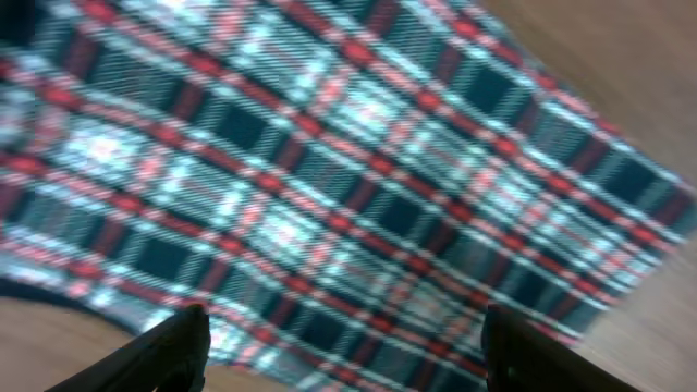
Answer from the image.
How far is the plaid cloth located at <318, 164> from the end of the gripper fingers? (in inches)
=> 3.4 in
